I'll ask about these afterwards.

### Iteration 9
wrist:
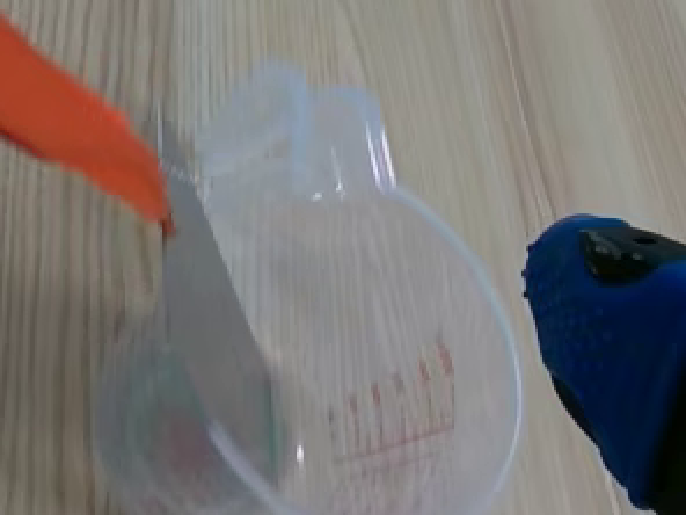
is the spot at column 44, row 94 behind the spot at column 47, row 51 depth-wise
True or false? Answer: false
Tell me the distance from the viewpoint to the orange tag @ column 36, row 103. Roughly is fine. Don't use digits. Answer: ten centimetres
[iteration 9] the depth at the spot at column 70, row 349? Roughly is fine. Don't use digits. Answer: twenty-six centimetres

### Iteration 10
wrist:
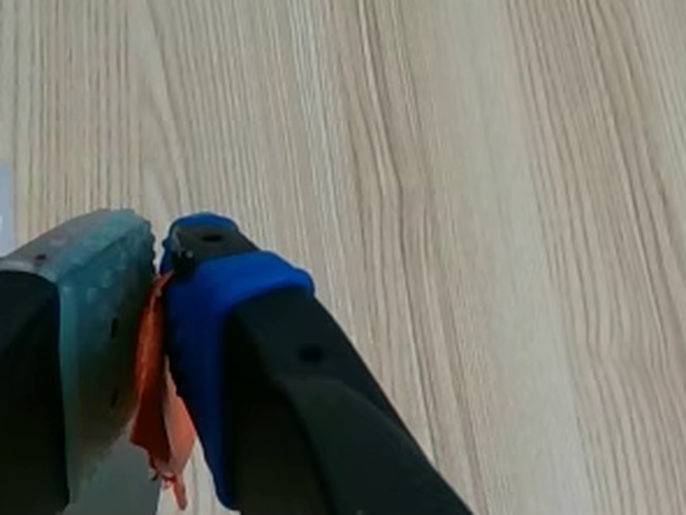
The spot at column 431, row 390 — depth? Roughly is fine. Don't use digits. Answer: thirty-five centimetres

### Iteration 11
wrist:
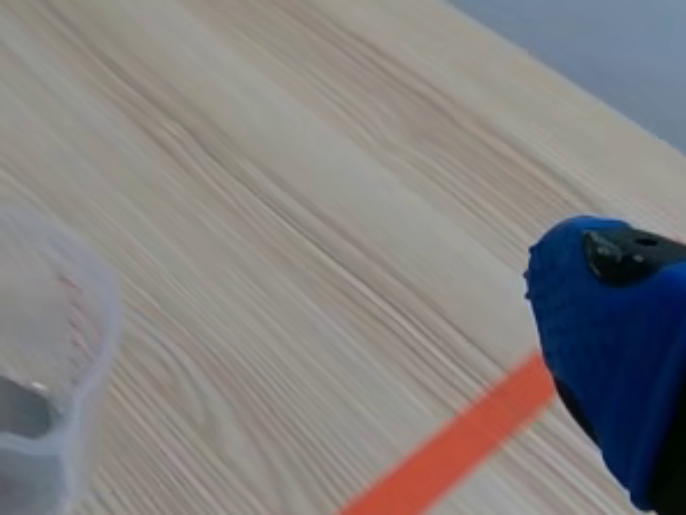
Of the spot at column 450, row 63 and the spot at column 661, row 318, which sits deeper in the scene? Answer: the spot at column 450, row 63
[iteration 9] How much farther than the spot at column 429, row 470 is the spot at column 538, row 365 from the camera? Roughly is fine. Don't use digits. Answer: thirteen centimetres
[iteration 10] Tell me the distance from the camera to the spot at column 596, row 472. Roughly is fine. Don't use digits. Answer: thirty-seven centimetres
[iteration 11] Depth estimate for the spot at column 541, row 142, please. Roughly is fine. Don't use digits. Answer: fifty centimetres
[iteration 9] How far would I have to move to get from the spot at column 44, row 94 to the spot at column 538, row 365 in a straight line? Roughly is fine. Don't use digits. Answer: twenty-eight centimetres
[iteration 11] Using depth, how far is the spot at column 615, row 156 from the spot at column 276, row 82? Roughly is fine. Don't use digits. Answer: nineteen centimetres
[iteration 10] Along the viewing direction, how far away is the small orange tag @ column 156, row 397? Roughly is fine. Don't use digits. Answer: twelve centimetres
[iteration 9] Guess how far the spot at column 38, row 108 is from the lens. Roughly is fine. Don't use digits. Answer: eleven centimetres
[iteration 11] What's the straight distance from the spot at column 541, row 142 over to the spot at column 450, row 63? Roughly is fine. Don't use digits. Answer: eight centimetres
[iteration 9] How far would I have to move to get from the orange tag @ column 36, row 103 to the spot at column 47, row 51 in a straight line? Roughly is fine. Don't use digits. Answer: twenty centimetres
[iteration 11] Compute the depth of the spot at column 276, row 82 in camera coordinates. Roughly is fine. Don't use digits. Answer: fifty centimetres
